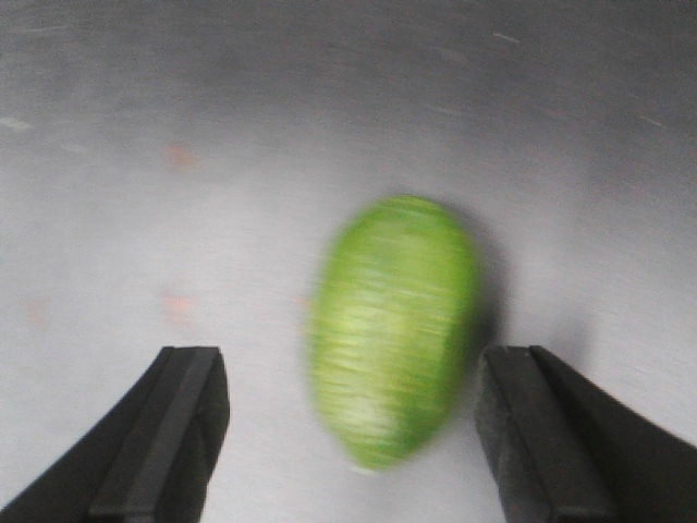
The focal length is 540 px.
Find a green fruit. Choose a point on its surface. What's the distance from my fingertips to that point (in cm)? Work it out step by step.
Where the fingertips would meet: at (348, 375), depth ~ 12.0 cm
Green fruit: at (395, 304), depth ~ 14.5 cm
Ahead = object depth - fingertip depth = 14.5 - 12.0 = 2.5 cm
Right of the fingertips ~ 1.3 cm
Down from the fingertips ~ -1.3 cm
Straight-line distance = sqrt(ahead**2 + right**2 + down**2) = sqrt(2.5**2 + 1.3**2 + (-1.3)**2) = 3.1 cm
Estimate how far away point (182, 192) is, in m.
0.211
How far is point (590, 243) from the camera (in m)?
0.180
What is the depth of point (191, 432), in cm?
9.8
